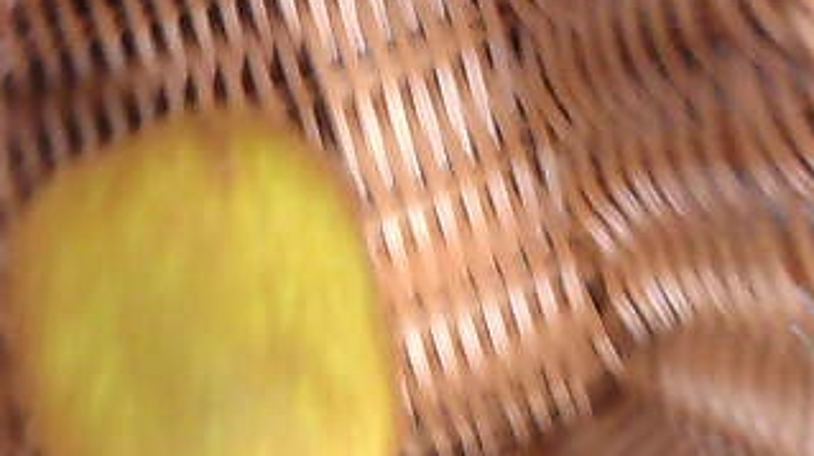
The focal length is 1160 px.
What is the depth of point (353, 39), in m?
0.21
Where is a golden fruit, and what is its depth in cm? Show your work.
Location: (202, 352)
Opposite edges: (22, 399), (386, 318)
Apparent size = √((386 - 22)² + (399 - 318)²) = 373 px
Real size ≈ 5.7 cm
Distance from the camera = focal length × real size / apparent size = 1160 × 5.7 / 373 = 17.7 cm
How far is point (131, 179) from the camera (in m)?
0.17
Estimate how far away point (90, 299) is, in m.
0.17
